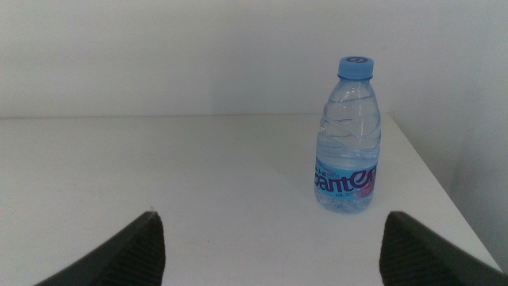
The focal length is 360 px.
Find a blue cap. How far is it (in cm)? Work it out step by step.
Location: (355, 66)
Endpoints: (339, 68), (372, 68)
Apparent span = 372 − 339 = 33 px
Real span ≈ 3.0 cm
Depth = focal length × real span / apparent span = 360 × 3.0 / 33 = 32.7 cm
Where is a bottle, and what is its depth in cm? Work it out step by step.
Location: (350, 132)
Endpoints: (341, 212), (357, 56)
Apparent span = √((357 − 341)² + (212 − 56)²) = 157 px
Real span ≈ 16.6 cm
Depth = focal length × real span / apparent span = 360 × 16.6 / 157 = 38.1 cm
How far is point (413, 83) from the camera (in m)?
0.611
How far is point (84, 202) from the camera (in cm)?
42.7
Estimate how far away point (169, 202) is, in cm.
42.4
